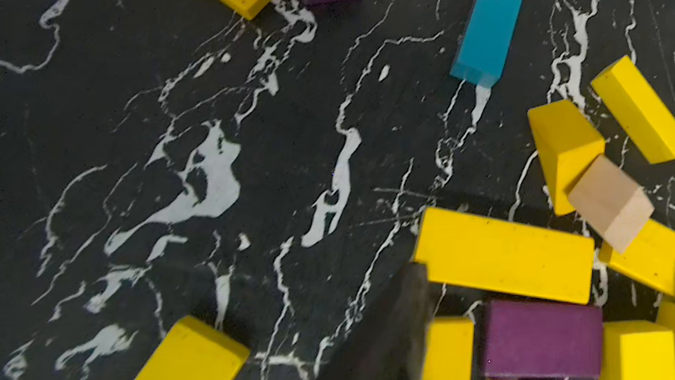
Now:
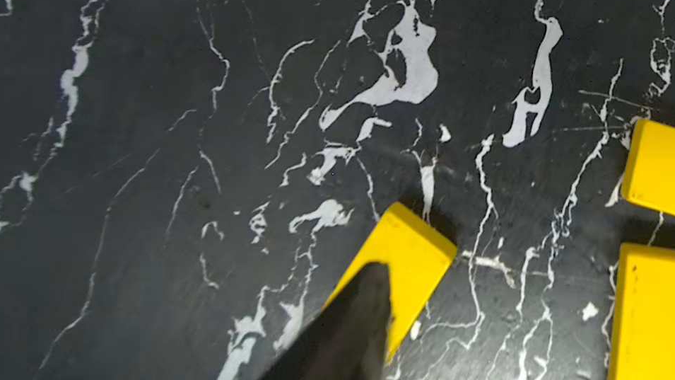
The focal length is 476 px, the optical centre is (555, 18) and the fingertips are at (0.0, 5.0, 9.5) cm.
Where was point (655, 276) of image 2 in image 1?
[433, 340]
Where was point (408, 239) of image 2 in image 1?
[198, 348]
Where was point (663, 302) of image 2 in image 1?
[440, 365]
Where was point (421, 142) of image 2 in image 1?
[218, 253]
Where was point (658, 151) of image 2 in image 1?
[436, 232]
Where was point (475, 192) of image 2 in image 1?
[271, 293]
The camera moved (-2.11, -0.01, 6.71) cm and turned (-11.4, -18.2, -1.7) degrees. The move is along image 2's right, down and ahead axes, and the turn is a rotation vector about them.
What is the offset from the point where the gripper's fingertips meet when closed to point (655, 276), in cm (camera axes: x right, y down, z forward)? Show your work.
Same point in image 1: (433, 340)
Lens distortion: small
Corrected for the turn = (433, 340) rotated by (11.4, 18.2, 1.7) degrees = (585, 209)
Disparity in x = 585 - 655 = -70 px
Pixels from centre = 585 - 555 = 30 px
Depth = (focal length * move right - pixels from centre * move ahead) / disparity = (476 * (-2.11) - 30 * 6.71) / (-70) = (-1004.36 - 201.3) / (-70) = -1205.66 / (-70) = 17.2 cm
Right of the camera ~ 3.6 cm
Down from the camera ~ 8.8 cm
From the fingertips = (right, down, depth) - fingertips = (3.6, 8.8, 17.2) - (0.0, 5.0, 9.5) = (3.6, 3.8, 7.7) cm
If I closed now, would that point be between the fingertips? no
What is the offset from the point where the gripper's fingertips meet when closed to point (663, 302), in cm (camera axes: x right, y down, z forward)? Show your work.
Same point in image 1: (440, 365)
Lens distortion: small
Corrected for the turn = (440, 365) rotated by (11.4, 18.2, 1.7) degrees = (590, 229)
Disparity in x = 590 - 663 = -73 px
Pixels from centre = 590 - 555 = 35 px
Depth = (focal length * move right - pixels from centre * move ahead) / disparity = (476 * (-2.11) - 35 * 6.71) / (-73) = (-1004.36 - 234.85) / (-73) = -1239.21 / (-73) = 17.0 cm
Right of the camera ~ 3.9 cm
Down from the camera ~ 9.5 cm
From the fingertips = (right, down, depth) - fingertips = (3.9, 9.5, 17.0) - (0.0, 5.0, 9.5) = (3.9, 4.5, 7.5) cm
If I closed now, would that point be between the fingertips? no
